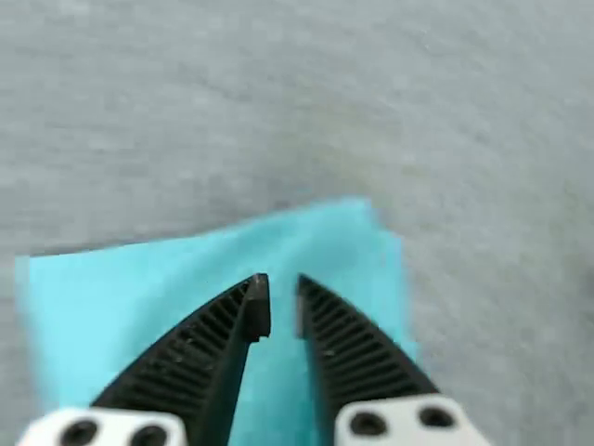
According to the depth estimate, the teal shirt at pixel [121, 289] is 19.4 cm from the camera.
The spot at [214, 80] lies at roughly 23.5 cm from the camera.
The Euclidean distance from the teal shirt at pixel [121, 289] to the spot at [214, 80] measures 12.2 cm.
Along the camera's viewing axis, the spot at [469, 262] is 25.6 cm out.
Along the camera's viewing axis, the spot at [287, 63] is 25.2 cm out.
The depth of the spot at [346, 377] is 8.6 cm.
